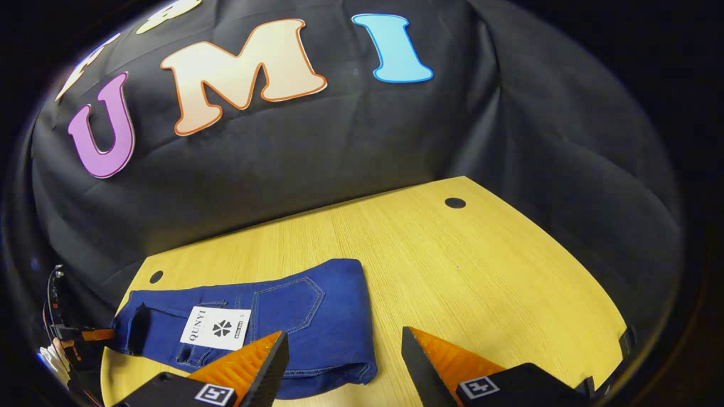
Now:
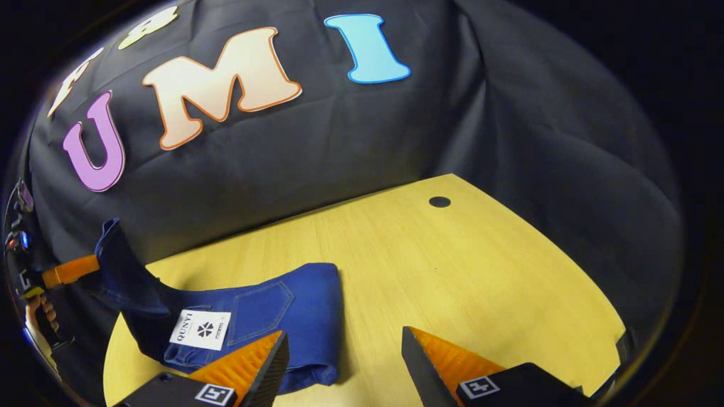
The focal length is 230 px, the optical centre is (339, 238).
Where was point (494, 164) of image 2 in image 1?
[503, 169]
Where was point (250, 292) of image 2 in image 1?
[271, 288]
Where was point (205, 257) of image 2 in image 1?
[212, 250]
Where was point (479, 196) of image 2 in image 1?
[493, 199]
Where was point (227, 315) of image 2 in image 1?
[247, 313]
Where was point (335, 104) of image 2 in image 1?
[359, 100]
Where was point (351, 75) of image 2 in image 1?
[376, 73]
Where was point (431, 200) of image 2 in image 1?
[446, 201]
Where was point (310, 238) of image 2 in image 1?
[327, 234]
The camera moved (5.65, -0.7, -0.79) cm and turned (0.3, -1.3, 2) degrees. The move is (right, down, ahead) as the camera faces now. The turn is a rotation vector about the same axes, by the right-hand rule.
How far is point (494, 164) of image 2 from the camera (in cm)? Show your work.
Match in image 1: (503, 169)
Lens distortion: too large to triangulate
Depth by eye ≈ 69.9 cm
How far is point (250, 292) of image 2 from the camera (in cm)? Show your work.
Match in image 1: (271, 288)
Lens distortion: too large to triangulate
Depth by eye ≈ 38.6 cm
